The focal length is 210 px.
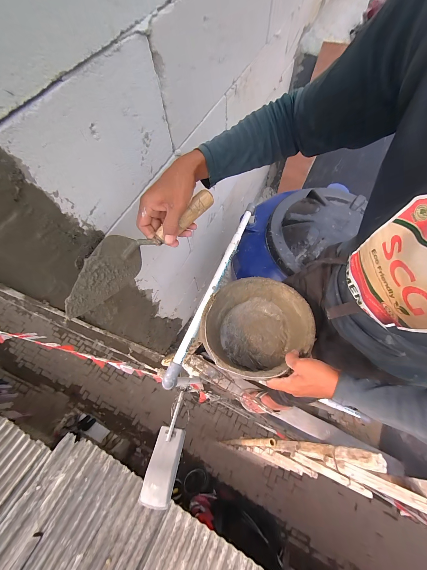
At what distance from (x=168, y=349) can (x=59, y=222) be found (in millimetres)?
903

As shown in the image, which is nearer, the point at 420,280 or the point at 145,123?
the point at 420,280

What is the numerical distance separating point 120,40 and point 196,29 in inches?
7.98

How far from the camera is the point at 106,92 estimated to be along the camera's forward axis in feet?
0.994

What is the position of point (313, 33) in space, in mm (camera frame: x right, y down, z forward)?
(487, -1219, 1019)

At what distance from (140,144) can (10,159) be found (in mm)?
220

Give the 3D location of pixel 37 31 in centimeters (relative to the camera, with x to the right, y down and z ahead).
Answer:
(-18.6, -26.8, 22.2)

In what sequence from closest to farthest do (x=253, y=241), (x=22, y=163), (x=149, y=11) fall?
1. (x=22, y=163)
2. (x=149, y=11)
3. (x=253, y=241)

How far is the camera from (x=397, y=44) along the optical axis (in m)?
0.187

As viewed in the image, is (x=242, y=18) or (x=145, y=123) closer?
(x=145, y=123)

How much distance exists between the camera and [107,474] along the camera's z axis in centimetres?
166.0

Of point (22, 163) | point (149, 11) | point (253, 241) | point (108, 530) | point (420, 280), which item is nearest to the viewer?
point (420, 280)

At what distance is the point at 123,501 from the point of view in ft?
5.192

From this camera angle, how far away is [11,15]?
0.665 ft

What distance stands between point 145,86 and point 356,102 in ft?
1.078

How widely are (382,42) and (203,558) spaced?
8.126 feet

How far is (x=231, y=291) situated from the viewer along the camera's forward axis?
1.877 feet

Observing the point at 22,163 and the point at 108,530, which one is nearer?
the point at 22,163

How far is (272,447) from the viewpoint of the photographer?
1574mm

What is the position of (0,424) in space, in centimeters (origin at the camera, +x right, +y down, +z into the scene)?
(-182.7, 119.4, 180.4)

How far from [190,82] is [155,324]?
0.717 m

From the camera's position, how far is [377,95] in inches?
8.93

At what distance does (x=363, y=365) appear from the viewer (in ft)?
1.638
